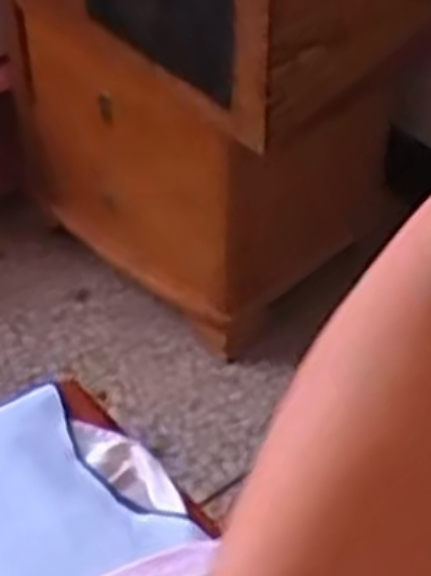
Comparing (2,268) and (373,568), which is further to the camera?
(2,268)

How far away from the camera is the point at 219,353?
1.650 meters

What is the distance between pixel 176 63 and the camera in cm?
113.3

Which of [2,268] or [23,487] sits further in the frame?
[2,268]

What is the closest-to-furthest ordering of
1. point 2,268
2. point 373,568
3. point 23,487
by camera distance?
point 373,568, point 23,487, point 2,268

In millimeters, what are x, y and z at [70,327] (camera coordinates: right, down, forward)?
(-220, 59, 1678)

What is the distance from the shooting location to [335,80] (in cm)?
115.9

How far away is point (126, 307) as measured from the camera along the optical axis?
1693 millimetres

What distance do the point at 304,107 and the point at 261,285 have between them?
45.0 centimetres

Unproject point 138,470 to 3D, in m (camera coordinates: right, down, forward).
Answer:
(-0.059, 0.140, 0.850)

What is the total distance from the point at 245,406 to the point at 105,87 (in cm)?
48.8

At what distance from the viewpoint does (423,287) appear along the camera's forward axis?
38.1 cm

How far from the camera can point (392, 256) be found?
0.397 metres

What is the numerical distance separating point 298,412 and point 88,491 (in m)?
0.476

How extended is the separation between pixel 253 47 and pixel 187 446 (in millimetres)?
638

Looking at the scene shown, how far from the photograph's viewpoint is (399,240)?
39.7 centimetres

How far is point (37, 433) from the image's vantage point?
88.2 centimetres

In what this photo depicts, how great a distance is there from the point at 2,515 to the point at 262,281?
2.606ft

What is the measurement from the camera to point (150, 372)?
160.3 centimetres

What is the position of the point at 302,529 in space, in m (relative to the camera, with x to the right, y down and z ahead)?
(0.030, 0.083, 0.378)

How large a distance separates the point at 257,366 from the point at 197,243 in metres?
0.216

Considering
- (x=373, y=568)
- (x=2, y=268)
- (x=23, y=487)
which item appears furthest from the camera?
(x=2, y=268)
